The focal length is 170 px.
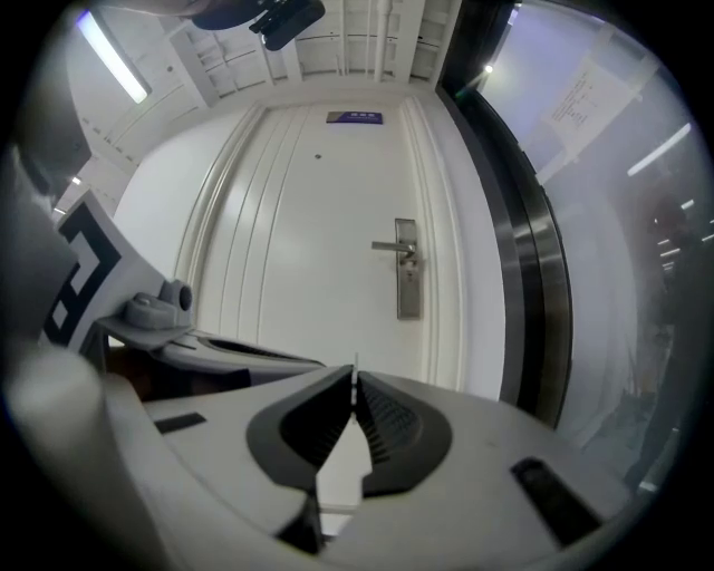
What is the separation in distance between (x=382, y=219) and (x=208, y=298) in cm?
66.5

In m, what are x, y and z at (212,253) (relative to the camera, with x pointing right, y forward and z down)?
(-0.538, 0.509, -0.110)

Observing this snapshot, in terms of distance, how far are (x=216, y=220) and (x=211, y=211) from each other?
0.140ft

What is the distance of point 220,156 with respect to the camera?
21.46 inches

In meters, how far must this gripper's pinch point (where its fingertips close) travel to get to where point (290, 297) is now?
0.426

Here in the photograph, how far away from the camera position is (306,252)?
1.675ft

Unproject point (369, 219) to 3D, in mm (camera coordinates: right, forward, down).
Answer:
(41, 532, -210)

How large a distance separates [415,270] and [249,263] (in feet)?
1.750

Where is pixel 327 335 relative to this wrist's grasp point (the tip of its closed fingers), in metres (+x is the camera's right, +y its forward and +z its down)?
(-0.079, 0.363, 0.097)

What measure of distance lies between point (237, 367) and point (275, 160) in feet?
2.681

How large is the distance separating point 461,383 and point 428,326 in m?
0.197

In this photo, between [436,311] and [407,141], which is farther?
[407,141]

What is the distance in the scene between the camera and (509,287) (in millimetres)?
448

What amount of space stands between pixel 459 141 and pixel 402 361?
976 millimetres

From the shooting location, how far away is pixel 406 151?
0.588 m

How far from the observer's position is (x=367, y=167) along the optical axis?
0.569m

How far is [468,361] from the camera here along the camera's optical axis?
42.2 centimetres

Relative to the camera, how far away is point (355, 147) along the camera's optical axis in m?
0.588

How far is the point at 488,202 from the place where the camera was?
0.522m

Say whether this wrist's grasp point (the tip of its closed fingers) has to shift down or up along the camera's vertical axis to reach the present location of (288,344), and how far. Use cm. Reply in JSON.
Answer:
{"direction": "down", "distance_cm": 12.7}

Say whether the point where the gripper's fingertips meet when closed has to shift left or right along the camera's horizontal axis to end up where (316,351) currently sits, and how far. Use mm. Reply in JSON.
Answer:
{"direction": "left", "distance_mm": 112}

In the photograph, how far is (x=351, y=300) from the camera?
1.602ft

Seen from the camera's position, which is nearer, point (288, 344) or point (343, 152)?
point (288, 344)

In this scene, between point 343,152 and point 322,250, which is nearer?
point 322,250

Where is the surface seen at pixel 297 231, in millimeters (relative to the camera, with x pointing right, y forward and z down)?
(-196, 522, -170)
